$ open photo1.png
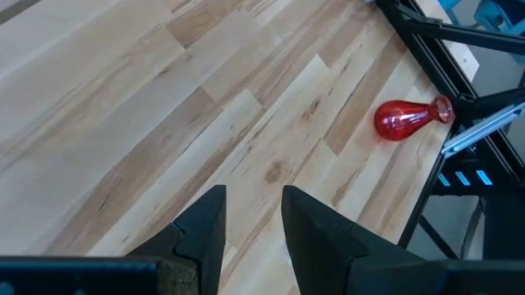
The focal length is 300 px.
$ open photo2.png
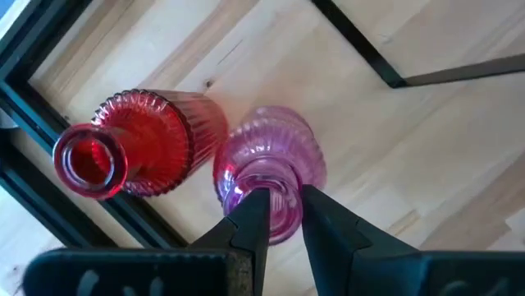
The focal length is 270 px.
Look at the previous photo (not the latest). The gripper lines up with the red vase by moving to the right.
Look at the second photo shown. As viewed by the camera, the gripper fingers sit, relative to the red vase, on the right.
